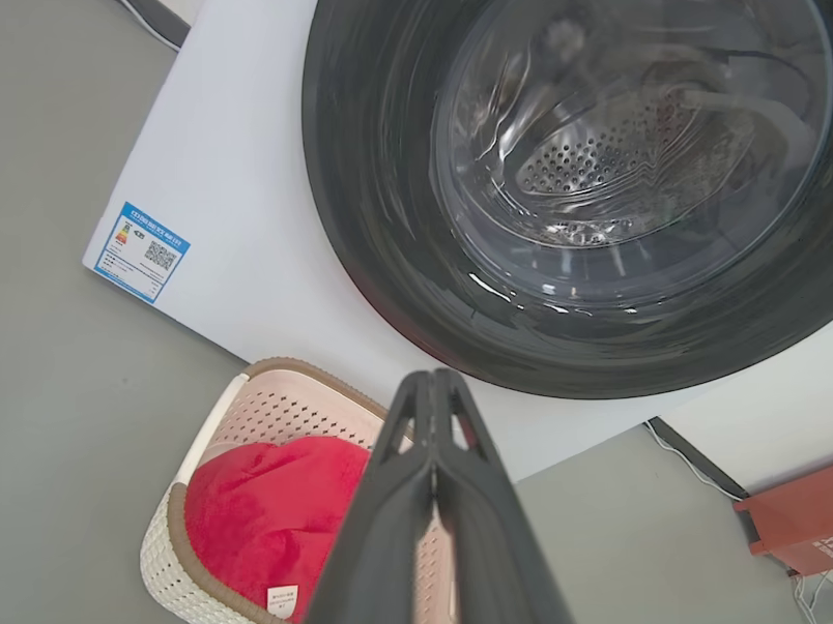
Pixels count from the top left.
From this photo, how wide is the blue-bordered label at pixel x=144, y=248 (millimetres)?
69 millimetres.

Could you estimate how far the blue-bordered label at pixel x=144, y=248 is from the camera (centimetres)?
49.5 centimetres.

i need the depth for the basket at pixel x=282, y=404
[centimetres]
50.7 centimetres.

